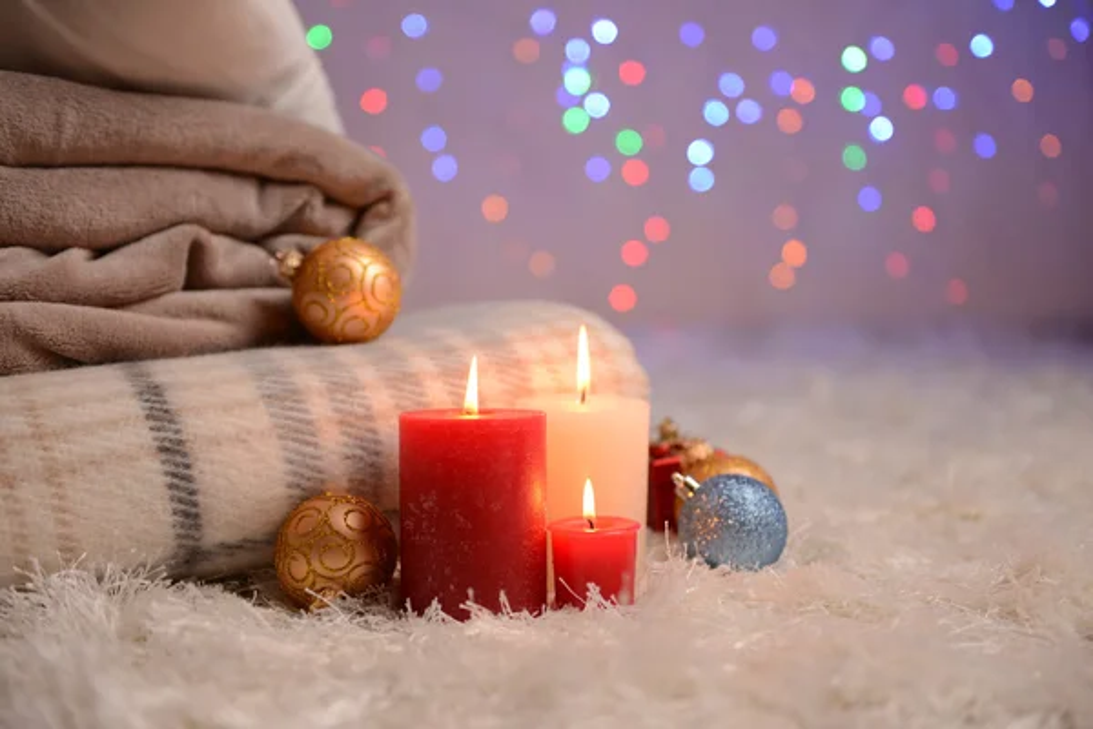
How far apart are the blue glitter ornament at (731, 522) and the candle flame at (583, 365) in real space, point to point?

108 mm

distance camera the white pillar candle at (594, 447)

800 mm

need distance the white pillar candle at (594, 447) to the surface at (361, 529)

122 mm

What's the distance to the candle flame at (583, 365) from the camera position?

825 mm

Estimate depth: the blue glitter ornament at (731, 522).

812 mm

